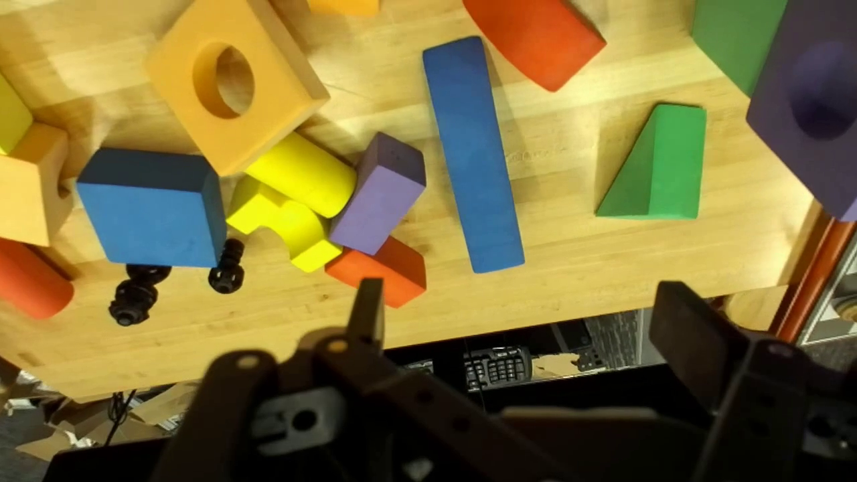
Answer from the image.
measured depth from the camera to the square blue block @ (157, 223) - 327 mm.
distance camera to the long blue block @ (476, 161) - 308 mm.
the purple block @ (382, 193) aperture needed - 39 mm.
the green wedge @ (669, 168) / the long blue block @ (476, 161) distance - 130 mm.
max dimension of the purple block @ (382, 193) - 83 mm.
